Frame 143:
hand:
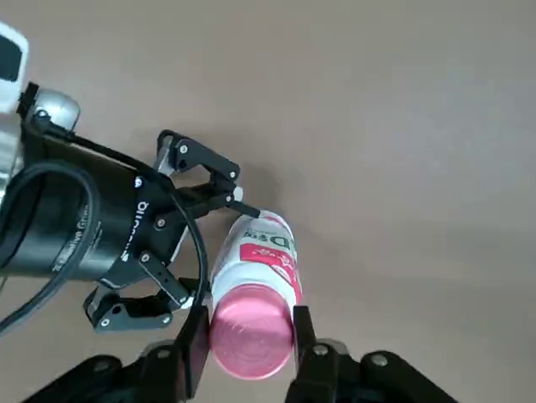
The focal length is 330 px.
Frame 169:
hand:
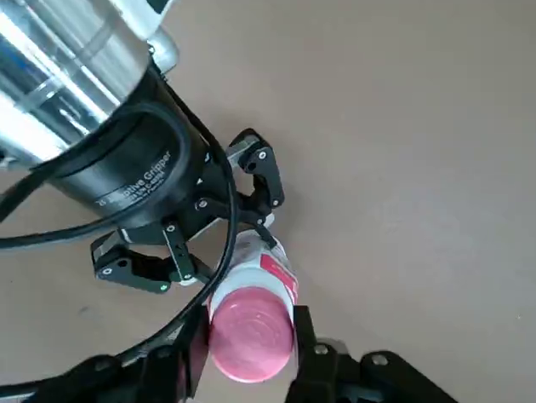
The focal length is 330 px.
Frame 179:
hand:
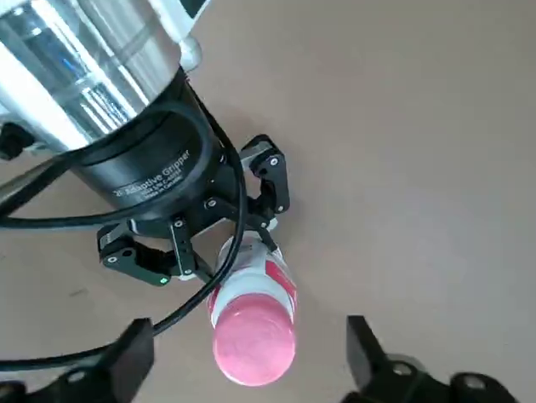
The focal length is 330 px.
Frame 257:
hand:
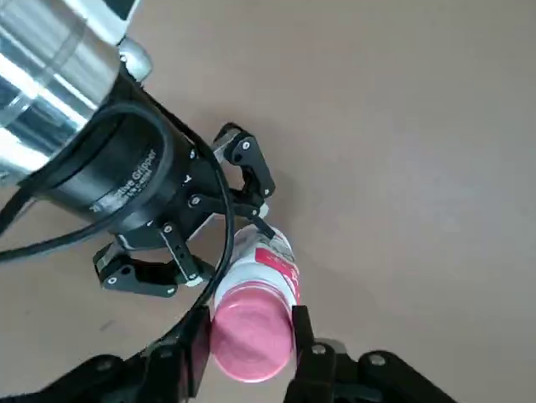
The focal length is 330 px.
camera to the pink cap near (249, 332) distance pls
144 millimeters.
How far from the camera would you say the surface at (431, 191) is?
345 millimeters.
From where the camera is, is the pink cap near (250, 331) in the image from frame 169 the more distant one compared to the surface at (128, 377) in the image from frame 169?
Yes.
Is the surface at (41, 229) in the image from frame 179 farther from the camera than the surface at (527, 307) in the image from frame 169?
No.
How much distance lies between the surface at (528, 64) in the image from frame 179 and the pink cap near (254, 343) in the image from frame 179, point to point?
396 millimeters.
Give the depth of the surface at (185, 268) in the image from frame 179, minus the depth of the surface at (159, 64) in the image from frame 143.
-96 millimeters.
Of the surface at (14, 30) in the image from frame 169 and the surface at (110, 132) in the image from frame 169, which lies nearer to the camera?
The surface at (14, 30) in the image from frame 169.
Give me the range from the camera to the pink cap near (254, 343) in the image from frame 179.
155 millimeters.
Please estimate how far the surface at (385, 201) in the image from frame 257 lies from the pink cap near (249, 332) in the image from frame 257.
248 millimeters.
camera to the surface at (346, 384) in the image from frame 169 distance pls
96 millimeters.
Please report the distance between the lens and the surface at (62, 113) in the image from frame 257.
123 millimeters.
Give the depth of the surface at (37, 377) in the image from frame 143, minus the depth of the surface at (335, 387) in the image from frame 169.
280 millimeters.
